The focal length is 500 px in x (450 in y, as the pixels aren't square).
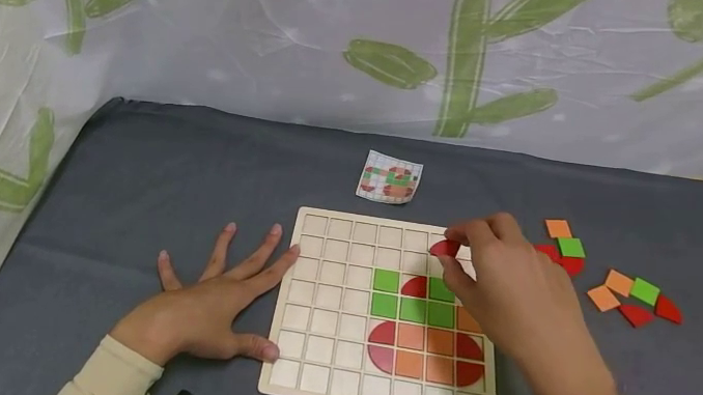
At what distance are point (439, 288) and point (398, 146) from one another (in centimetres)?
21.6

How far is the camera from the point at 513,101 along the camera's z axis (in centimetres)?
58.6

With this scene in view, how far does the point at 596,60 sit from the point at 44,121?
0.57 m

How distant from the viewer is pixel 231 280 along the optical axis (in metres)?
0.52

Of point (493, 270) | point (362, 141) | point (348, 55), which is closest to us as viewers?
point (493, 270)

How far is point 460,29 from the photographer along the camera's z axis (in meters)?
0.47

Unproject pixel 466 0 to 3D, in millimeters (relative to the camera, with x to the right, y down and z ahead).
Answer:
(101, -191, 430)

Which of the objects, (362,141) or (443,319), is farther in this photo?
(362,141)

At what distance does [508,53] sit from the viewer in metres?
0.52

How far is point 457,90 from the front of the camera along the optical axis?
0.58 m

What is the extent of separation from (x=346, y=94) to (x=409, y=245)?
21.1cm

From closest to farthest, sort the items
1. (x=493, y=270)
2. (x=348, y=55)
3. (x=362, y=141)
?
(x=493, y=270) → (x=348, y=55) → (x=362, y=141)

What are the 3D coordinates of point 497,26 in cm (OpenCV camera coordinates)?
(13.9, -18.1, 47.4)

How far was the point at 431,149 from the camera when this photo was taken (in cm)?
68.2

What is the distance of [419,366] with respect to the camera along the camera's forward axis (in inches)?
20.97

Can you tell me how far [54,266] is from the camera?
21.53 inches

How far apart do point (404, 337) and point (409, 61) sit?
0.32 m

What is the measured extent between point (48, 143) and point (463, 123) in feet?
1.61

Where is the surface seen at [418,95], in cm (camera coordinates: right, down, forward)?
(7.9, -13.4, 59.6)

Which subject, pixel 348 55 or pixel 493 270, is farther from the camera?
pixel 348 55

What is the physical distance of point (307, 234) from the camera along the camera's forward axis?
23.52 inches

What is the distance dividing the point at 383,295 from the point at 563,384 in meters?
0.22

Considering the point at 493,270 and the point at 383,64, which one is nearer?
the point at 493,270
